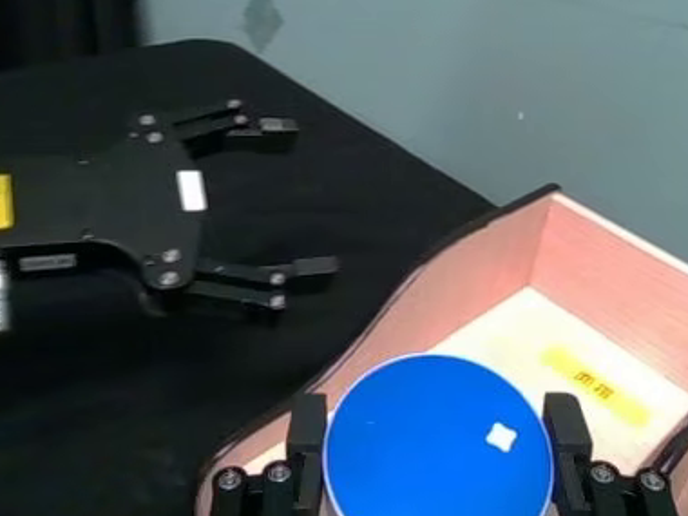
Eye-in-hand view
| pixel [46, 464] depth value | 0.355 meters |
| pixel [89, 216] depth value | 0.282 meters |
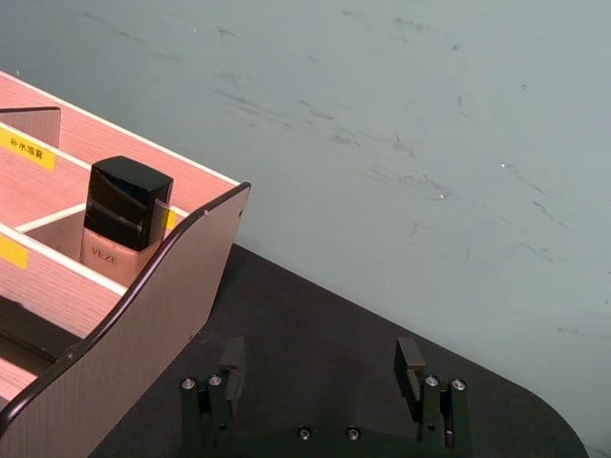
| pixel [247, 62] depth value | 0.402 meters |
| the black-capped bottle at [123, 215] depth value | 0.207 meters |
